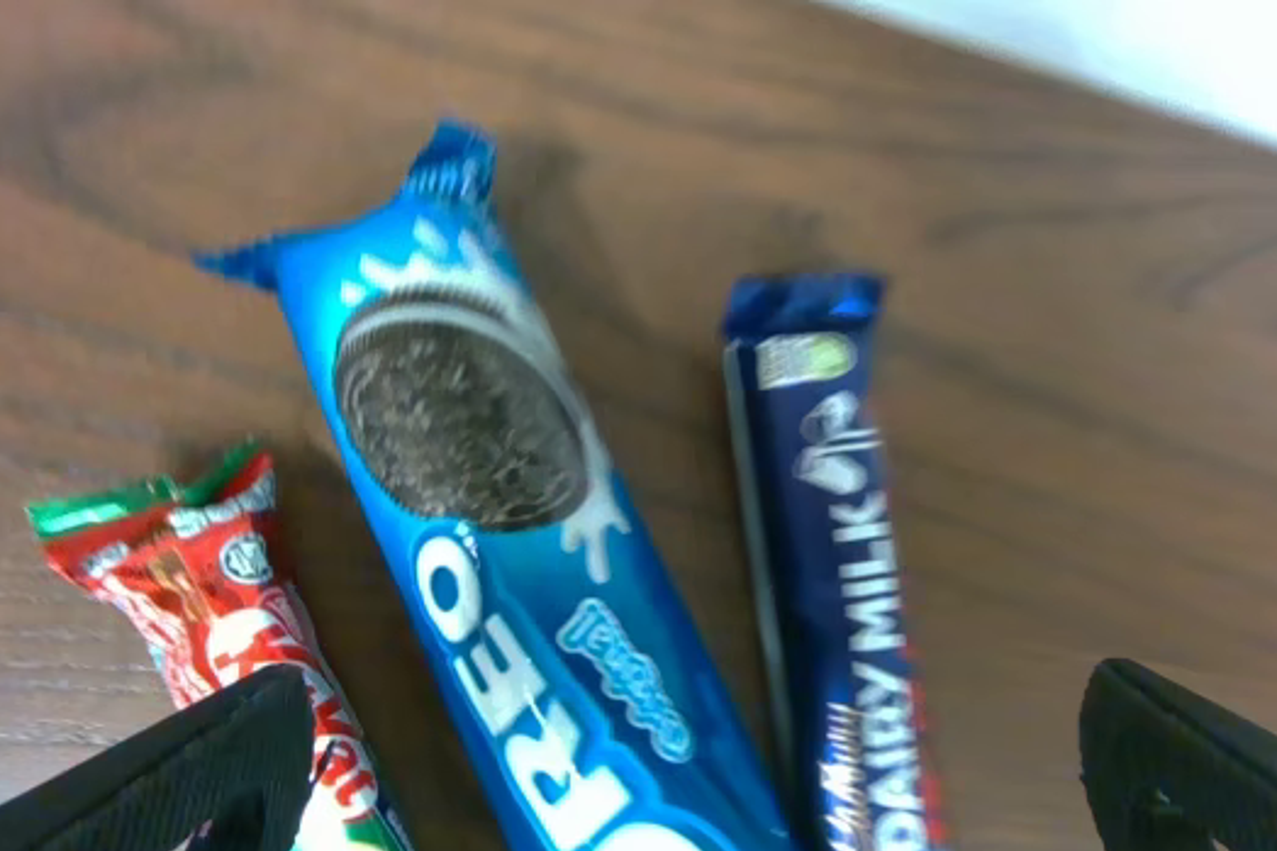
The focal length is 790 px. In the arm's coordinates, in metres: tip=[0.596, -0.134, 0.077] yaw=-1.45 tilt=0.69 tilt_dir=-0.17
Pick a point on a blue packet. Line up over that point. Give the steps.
Blue packet: at (863, 783)
Where the gripper would land: (629, 695)
Gap right in the picture ≈ 0.051 m
Gap up in the picture ≈ -0.019 m
Picture right, in the arm's axes = (cos(yaw), sin(yaw)) = (cos(-1.45), sin(-1.45)) = (0.121, -0.993)
Picture up, in the arm's axes = (-sin(yaw), cos(yaw)) = (0.993, 0.121)
Move = gap right × picture right + gap up × picture up = 0.051 × (0.121, -0.993) + (-0.019) × (0.993, 0.121) = (-0.013, -0.053) m
Goal = tip + move = (0.596, -0.134) + (-0.013, -0.053) = (0.583, -0.187) m
Length of the move = √((-0.013)² + (-0.053)²) = 0.055 m
Already lined up (within 0.02 m)? 0.055 ≥ 0.02, so no
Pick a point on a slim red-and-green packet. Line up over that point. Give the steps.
Slim red-and-green packet: at (164, 547)
Where the gripper would land: (629, 695)
Gap right in the picture ≈ -0.081 m
Gap up in the picture ≈ 0.024 m
Picture right, in the arm's axes = (cos(yaw), sin(yaw)) = (cos(-1.45), sin(-1.45)) = (0.121, -0.993)
Picture up, in the arm's axes = (-sin(yaw), cos(yaw)) = (0.993, 0.121)
Move = gap right × picture right + gap up × picture up = -0.081 × (0.121, -0.993) + 0.024 × (0.993, 0.121) = (0.014, 0.083) m
Goal = tip + move = (0.596, -0.134) + (0.014, 0.083) = (0.610, -0.051) m
Length of the move = √(0.014² + 0.083²) = 0.084 m
Already lined up (within 0.02 m)? 0.084 ≥ 0.02, so no
